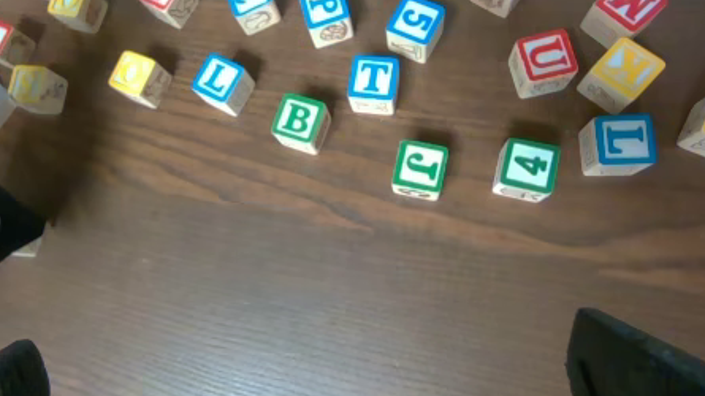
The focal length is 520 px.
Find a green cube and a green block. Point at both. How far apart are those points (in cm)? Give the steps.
Green cube: pixel (419, 171), depth ≈ 31.9 cm
Green block: pixel (300, 129), depth ≈ 34.2 cm
Gap across the image ≈ 7.9 cm
Depth gap = 34.2 − 31.9 = 2.3 cm
Straight-line distance = √(gap across the image² + depth gap²) = √(7.9² + 2.3²) = 8.2 cm
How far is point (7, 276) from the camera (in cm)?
40.5
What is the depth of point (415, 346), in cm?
32.7
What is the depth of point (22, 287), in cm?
40.0
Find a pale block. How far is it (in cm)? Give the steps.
Location: (141, 79)
Opposite edges: (116, 66), (165, 91)
Span in pixels = √((165 − 116)² + (91 − 66)²) = 55 px
Actual span ≈ 4.0 cm
Depth = focal length × actual span ÷ span in pixels = 520 × 4.0 ÷ 55 = 37.8 cm
